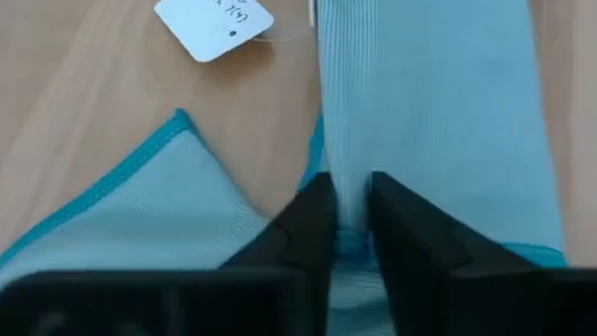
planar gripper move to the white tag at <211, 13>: Left by 5 cm and up by 4 cm.
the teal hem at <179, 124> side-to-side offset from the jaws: Left by 6 cm.
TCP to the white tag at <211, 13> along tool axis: 7 cm.
